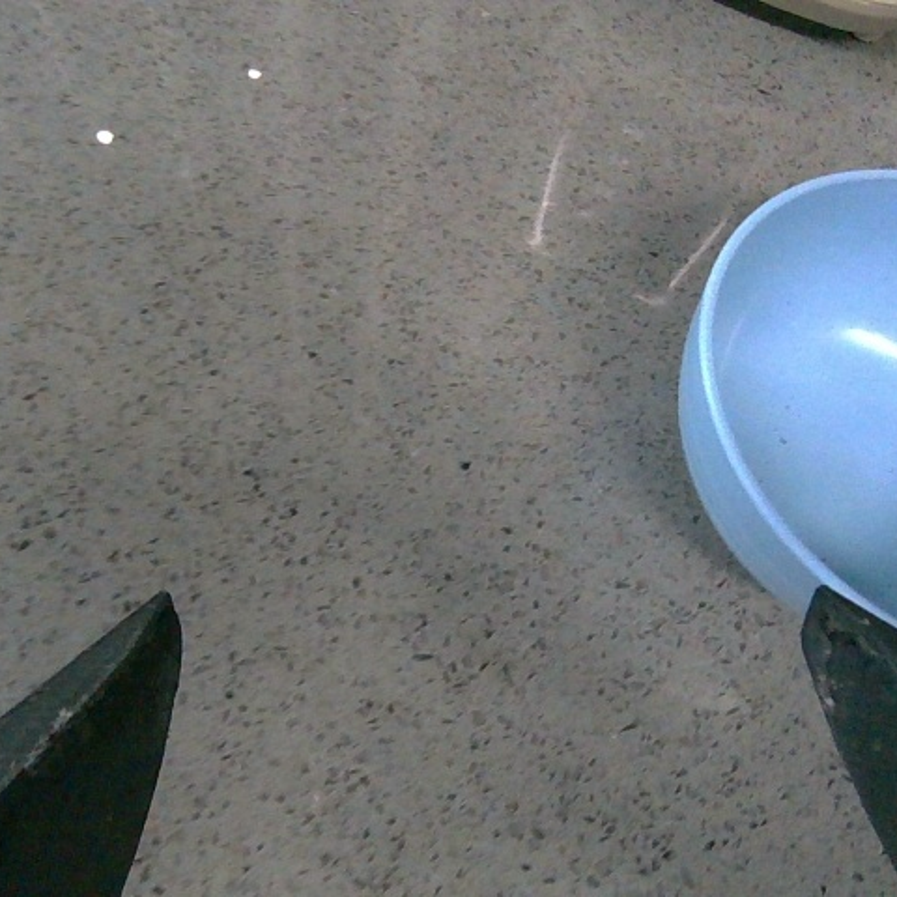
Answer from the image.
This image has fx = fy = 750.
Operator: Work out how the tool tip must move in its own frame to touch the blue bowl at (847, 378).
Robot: right 12.8 centimeters, down 2.5 centimeters, forward 13.7 centimeters
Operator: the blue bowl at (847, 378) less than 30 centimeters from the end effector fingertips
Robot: yes
